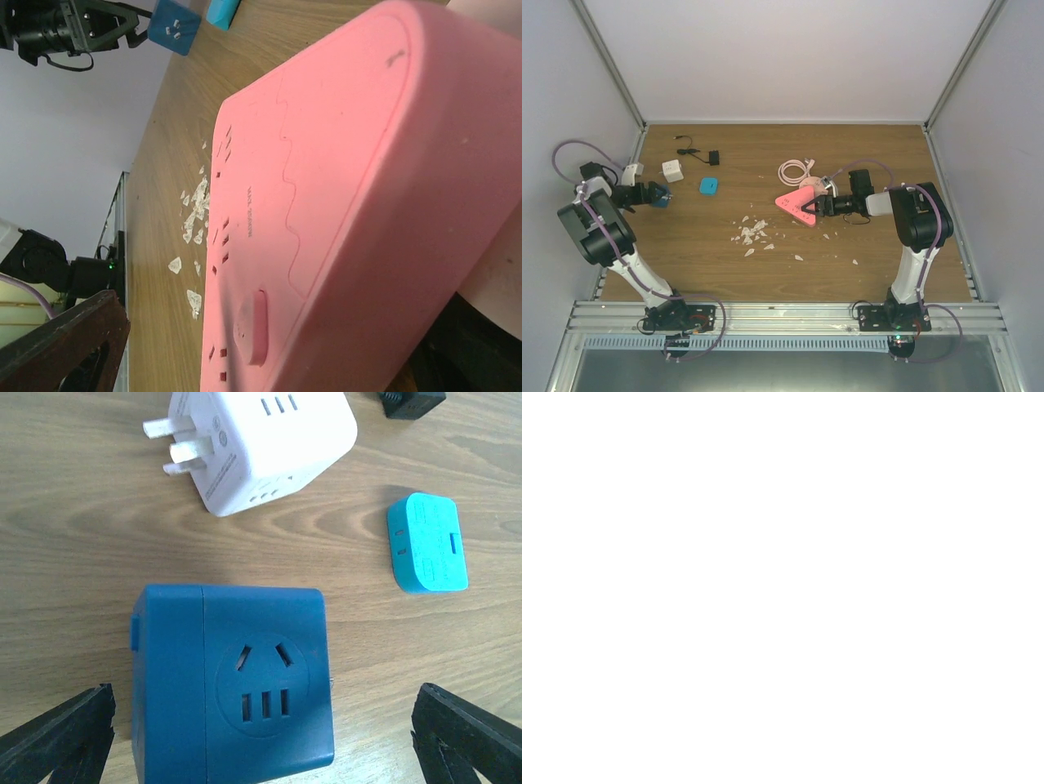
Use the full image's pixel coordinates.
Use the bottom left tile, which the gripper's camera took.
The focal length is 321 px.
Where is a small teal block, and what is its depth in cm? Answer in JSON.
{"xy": [427, 543], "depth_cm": 20.3}
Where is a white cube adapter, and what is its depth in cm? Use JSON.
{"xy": [257, 445], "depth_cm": 11.1}
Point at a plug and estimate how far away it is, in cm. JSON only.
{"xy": [233, 683], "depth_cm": 9.1}
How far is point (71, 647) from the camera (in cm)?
12.8
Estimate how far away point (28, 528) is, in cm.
12.7
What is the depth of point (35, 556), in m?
0.13
